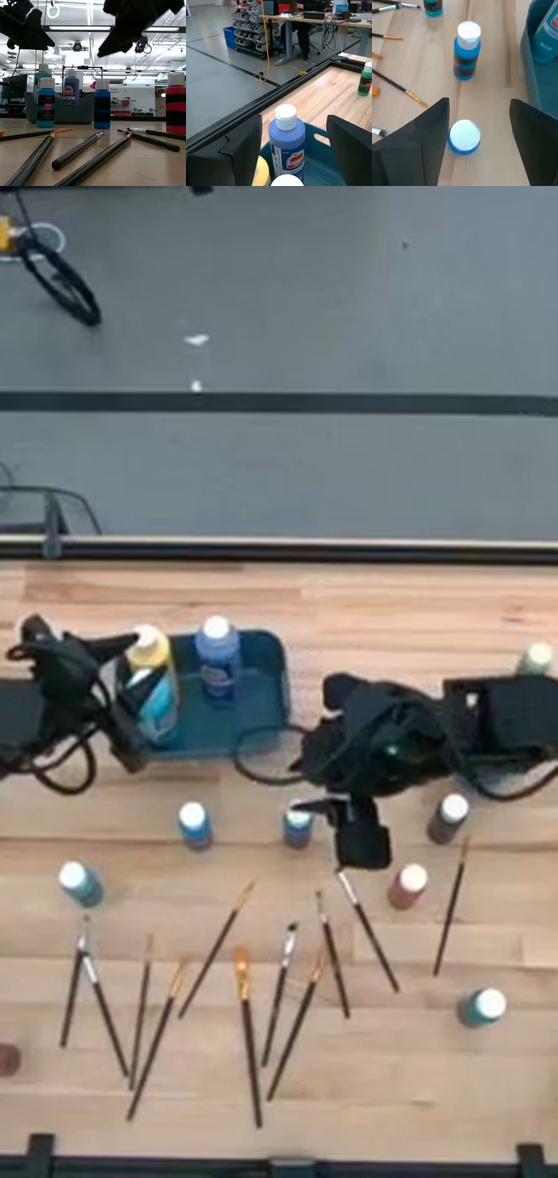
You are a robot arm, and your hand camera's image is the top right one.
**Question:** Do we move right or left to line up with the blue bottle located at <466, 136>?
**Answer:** left

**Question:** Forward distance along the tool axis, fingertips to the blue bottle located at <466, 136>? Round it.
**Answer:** 3 centimetres

